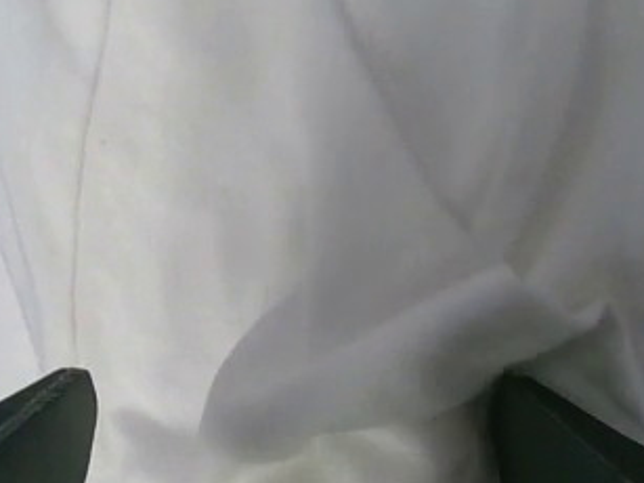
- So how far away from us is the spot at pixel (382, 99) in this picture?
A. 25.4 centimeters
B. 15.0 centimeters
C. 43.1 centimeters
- B.
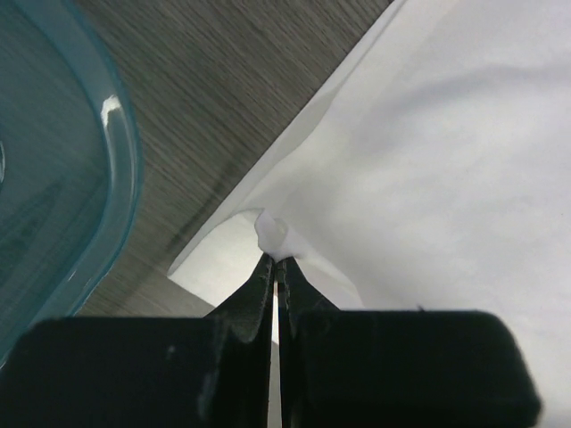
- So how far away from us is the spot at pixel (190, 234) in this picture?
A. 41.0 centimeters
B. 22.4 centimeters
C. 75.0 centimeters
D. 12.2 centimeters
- B.
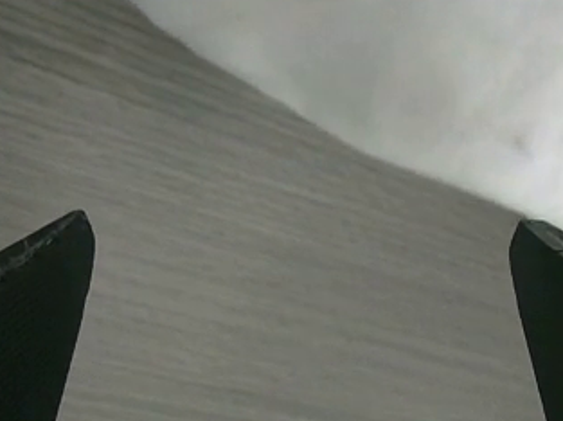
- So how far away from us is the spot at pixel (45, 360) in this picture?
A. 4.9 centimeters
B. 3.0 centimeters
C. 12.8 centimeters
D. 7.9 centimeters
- C.
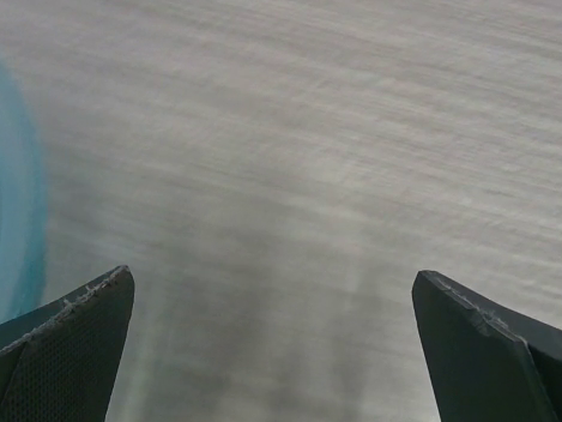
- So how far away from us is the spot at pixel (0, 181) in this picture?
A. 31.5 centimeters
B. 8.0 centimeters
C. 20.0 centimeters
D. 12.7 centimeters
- C.
